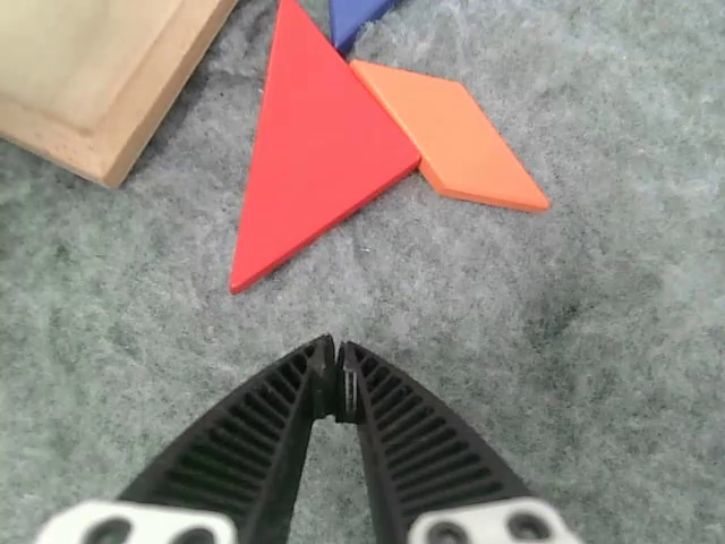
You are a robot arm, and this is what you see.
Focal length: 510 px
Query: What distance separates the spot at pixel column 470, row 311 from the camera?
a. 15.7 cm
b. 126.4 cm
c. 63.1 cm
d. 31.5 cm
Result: a.
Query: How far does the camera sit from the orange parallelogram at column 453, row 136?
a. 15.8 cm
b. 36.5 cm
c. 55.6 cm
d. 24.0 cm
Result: a.
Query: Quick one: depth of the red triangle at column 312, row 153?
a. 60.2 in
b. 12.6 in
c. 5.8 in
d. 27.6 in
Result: c.
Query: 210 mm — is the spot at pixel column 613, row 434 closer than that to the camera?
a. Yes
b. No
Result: a.
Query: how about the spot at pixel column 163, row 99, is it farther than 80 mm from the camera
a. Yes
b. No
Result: a.
